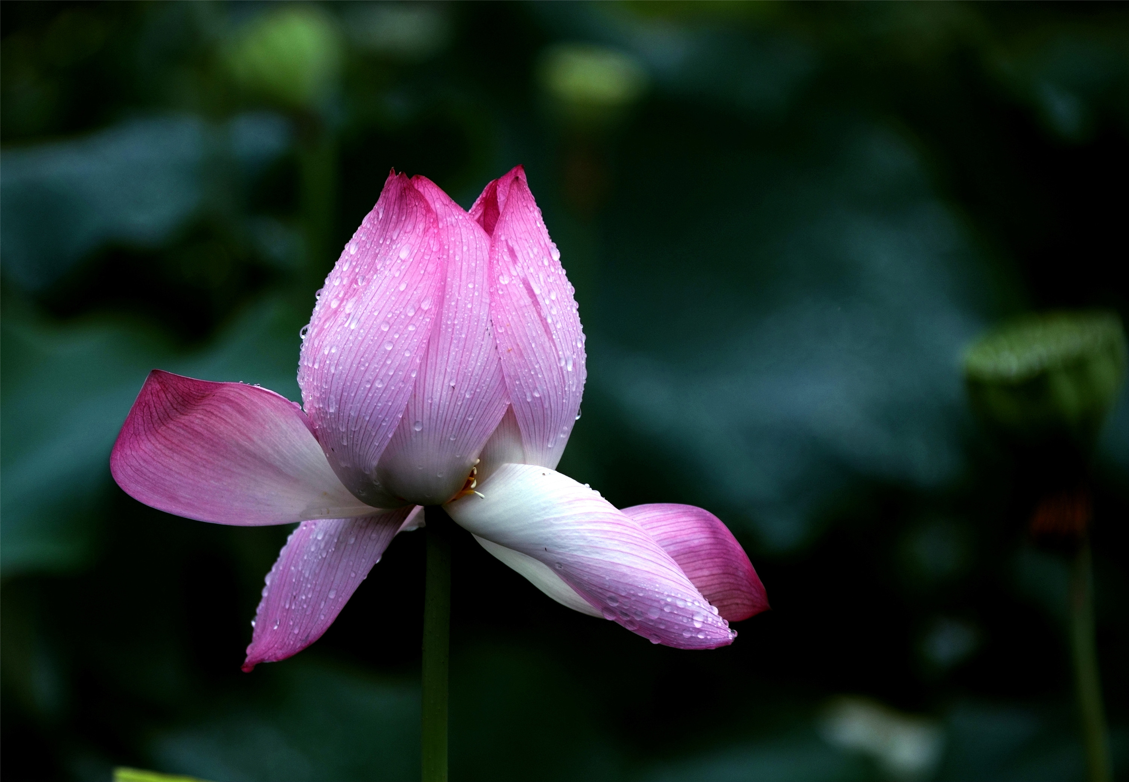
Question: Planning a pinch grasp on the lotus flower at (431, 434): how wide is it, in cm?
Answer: 18.3

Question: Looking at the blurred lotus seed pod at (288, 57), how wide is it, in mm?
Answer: 85

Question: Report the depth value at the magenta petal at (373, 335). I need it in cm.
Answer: 46.4

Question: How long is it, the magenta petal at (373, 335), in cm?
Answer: 9.0

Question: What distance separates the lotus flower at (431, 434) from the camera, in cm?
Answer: 46.9

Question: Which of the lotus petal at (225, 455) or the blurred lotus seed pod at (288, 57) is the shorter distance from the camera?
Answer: lotus petal

